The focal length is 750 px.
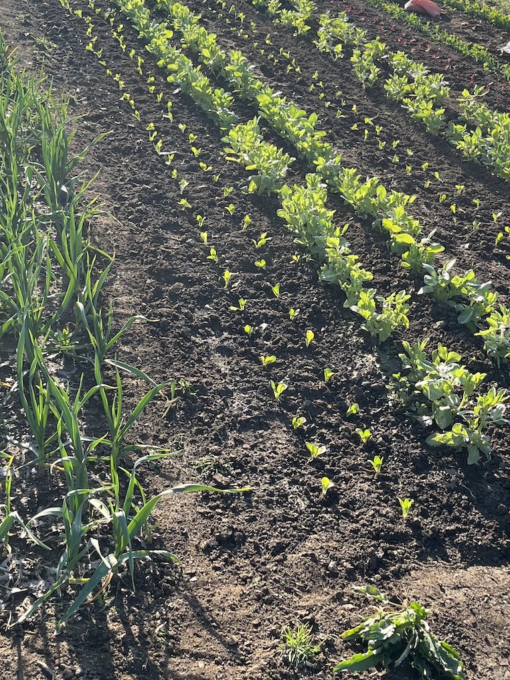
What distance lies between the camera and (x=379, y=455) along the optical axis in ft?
12.2

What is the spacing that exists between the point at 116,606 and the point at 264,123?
5368mm

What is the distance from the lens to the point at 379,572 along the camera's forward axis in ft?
10.5

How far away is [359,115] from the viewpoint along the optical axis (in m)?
7.50

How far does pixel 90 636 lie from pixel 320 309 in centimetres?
247

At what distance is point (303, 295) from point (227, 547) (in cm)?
199

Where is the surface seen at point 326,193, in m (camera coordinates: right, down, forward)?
(0.54, -1.13, 5.72)

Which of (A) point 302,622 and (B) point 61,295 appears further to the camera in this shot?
(B) point 61,295

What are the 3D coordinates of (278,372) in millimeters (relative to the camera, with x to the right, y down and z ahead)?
(124, 172, 4183)

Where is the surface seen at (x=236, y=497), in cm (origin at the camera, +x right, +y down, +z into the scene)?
(-9, 70, 345)

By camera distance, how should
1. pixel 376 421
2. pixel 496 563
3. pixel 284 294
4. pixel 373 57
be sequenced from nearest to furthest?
pixel 496 563 < pixel 376 421 < pixel 284 294 < pixel 373 57

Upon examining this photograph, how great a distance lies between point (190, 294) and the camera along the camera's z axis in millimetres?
4702

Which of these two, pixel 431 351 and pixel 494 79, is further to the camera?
pixel 494 79

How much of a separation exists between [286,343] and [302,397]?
0.46 metres

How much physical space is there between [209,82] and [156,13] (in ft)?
9.17

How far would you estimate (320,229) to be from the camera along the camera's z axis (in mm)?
5033

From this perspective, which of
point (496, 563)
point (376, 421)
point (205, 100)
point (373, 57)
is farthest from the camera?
point (373, 57)

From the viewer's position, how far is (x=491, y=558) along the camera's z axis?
336cm

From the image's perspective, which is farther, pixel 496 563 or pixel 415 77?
pixel 415 77

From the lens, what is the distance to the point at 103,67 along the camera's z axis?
792cm

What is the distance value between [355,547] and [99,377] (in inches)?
51.1

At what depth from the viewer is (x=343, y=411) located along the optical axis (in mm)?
3999

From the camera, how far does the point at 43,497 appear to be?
3277 millimetres
